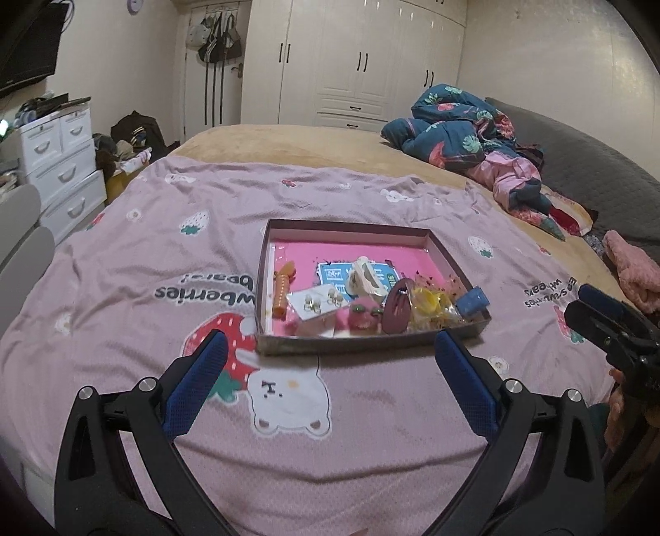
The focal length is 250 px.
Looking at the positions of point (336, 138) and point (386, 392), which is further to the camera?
point (336, 138)

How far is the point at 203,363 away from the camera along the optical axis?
82mm

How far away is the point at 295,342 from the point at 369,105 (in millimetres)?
2785

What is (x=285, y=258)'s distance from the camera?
0.389 meters

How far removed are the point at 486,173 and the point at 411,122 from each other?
0.544 meters

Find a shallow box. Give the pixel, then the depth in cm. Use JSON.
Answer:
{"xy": [351, 344], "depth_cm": 25.5}

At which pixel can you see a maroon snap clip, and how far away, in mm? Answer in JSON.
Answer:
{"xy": [398, 309], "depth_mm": 293}

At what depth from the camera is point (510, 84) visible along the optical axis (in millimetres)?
1477

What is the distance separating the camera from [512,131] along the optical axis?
1071 millimetres

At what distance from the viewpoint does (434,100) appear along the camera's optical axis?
1.193m

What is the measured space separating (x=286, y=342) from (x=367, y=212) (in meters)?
0.371

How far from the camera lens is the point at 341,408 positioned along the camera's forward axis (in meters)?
0.216

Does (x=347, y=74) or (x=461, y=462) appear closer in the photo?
(x=461, y=462)

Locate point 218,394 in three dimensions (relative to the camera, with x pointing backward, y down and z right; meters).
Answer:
(-0.200, 0.125, -0.106)

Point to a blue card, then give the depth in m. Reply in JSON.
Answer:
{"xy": [334, 273], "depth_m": 0.375}

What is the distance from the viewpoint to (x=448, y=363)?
0.091 metres

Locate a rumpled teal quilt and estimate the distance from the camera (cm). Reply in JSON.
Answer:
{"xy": [453, 123], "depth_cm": 108.6}

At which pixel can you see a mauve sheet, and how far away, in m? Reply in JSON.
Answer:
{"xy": [123, 264], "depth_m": 0.299}

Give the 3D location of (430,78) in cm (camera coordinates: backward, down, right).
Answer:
(-216.6, -210.0, 114.1)

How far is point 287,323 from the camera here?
0.969ft

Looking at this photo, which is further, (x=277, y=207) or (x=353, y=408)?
(x=277, y=207)

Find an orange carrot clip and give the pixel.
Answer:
[283, 290]

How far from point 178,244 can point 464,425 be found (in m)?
0.468
